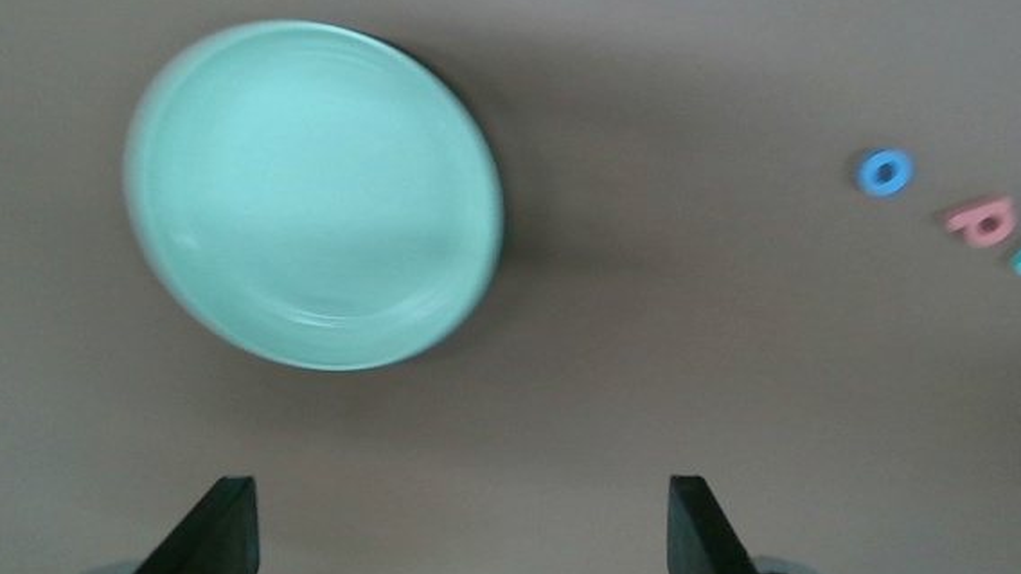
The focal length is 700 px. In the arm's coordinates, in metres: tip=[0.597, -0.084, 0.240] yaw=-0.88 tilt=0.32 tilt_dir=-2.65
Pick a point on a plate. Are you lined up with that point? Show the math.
Plate: pixel (313, 184)
Going straight down, the gripper lands at: (515, 170)
Error right in the image ~ -0.113 m
Error up in the image ~ -0.006 m
Image right, in the arm's axes = (cos(yaw), sin(yaw)) = (cos(-0.88), sin(-0.88)) = (0.637, -0.771)
Image up, in the arm's axes = (-sin(yaw), cos(yaw)) = (0.771, 0.637)
Move = error right * image right + error up * image up = -0.113 * (0.637, -0.771) + (-0.006) * (0.771, 0.637) = (-0.077, 0.083) m
Target = tip + move = (0.597, -0.084) + (-0.077, 0.083) = (0.520, -0.001) m
Distance to move = sqrt((-0.077)**2 + 0.083**2) = 0.113 m
Lined up (within 0.02 m)? 0.113 >= 0.02, so no
